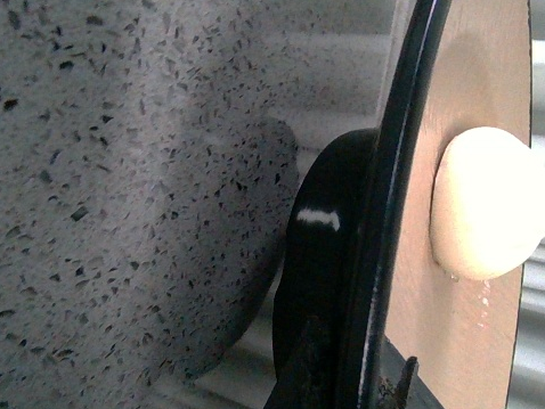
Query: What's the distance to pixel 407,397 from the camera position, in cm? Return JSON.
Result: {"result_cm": 6.8}
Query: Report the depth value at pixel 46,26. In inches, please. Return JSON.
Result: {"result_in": 2.8}
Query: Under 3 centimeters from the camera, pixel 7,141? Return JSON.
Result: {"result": false}
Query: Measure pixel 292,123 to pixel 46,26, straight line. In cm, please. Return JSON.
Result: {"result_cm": 9.4}
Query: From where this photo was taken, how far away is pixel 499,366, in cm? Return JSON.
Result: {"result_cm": 24.1}
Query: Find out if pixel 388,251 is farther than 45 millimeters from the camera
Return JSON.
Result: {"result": true}
